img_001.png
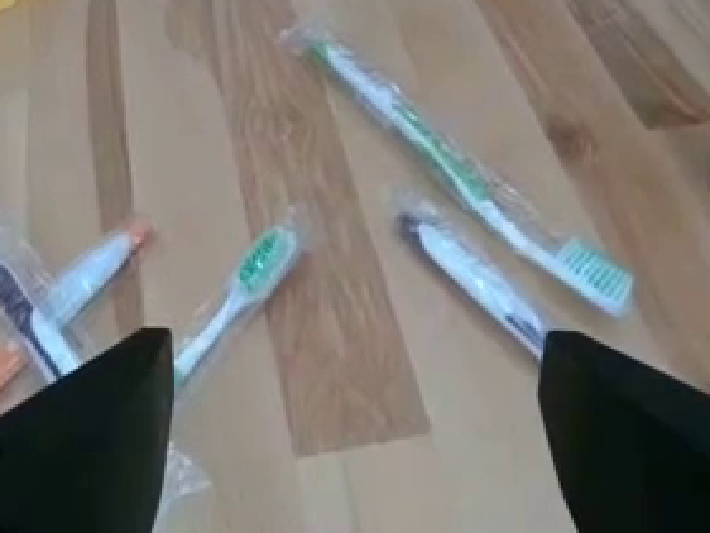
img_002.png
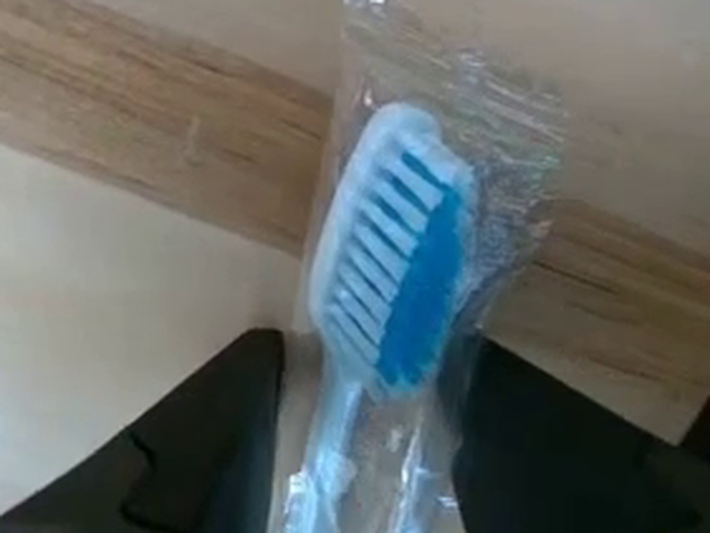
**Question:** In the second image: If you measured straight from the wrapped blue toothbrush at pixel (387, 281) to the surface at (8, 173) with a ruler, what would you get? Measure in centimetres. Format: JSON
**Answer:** {"value_cm": 4.7}

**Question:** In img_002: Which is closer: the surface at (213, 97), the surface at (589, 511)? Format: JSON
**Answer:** {"value": "surface at (589, 511)"}

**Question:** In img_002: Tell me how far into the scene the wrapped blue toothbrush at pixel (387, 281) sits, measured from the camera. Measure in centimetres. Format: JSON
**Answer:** {"value_cm": 9.2}

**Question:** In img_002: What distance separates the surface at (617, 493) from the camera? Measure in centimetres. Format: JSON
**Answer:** {"value_cm": 6.7}

